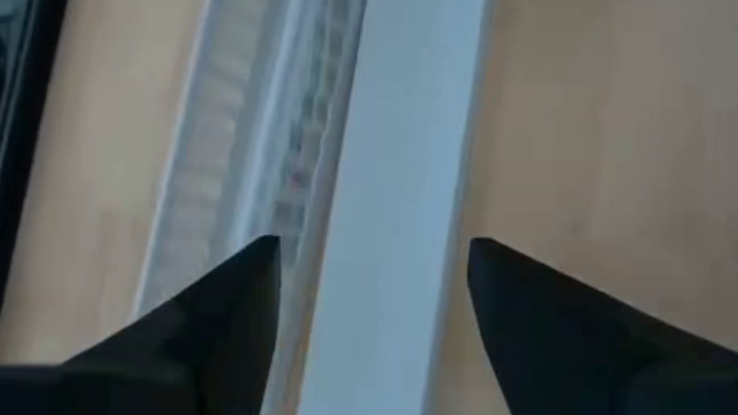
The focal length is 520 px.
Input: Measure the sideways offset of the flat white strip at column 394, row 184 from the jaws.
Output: right by 0.014 m
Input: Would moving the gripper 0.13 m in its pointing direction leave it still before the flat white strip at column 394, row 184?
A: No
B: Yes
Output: A
